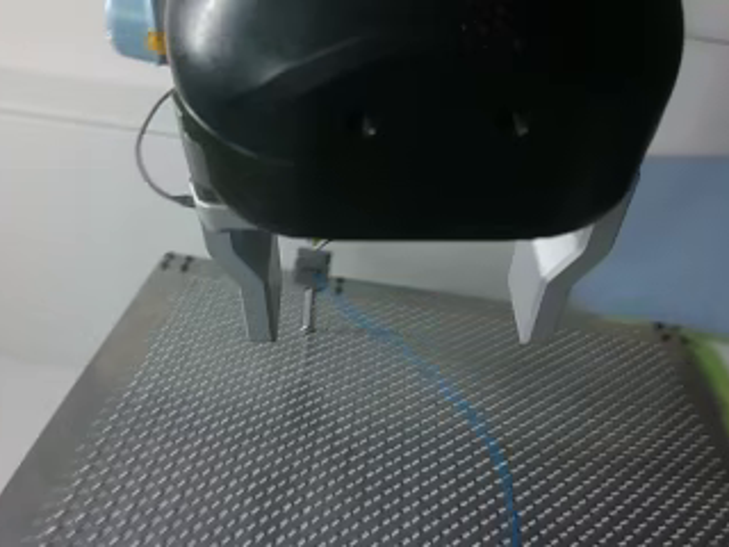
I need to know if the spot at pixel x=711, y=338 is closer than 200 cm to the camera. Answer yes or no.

Yes.

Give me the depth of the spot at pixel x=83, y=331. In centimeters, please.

Approx. 175.6 cm.

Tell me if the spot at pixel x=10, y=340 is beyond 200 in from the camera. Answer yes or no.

No.

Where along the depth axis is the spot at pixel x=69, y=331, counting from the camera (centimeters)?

Approx. 176.1 cm.

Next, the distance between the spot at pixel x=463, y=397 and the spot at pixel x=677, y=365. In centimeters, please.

Approx. 34.2 cm.

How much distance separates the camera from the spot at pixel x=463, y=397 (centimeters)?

Approx. 87.3 cm.

